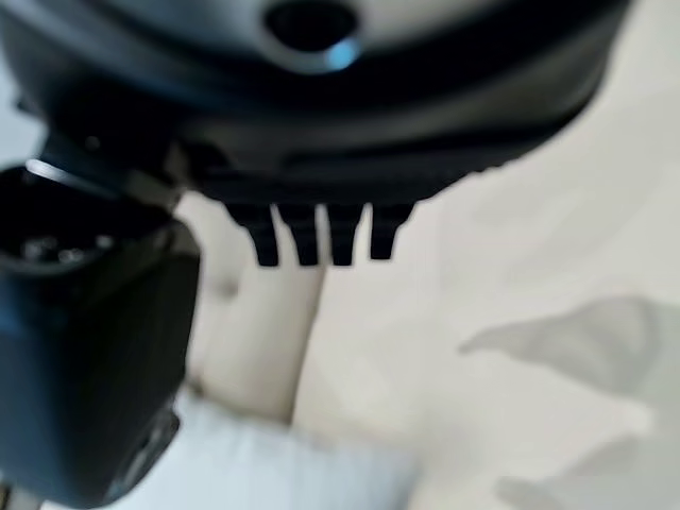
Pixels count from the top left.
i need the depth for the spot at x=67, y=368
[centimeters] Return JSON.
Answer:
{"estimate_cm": 6.2}
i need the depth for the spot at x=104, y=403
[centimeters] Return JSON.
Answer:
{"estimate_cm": 7.2}
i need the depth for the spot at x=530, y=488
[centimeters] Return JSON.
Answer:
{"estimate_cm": 28.4}
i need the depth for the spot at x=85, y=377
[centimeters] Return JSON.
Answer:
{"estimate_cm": 6.6}
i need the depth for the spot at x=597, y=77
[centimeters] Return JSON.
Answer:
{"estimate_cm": 6.0}
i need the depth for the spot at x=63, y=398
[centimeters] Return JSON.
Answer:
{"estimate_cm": 6.4}
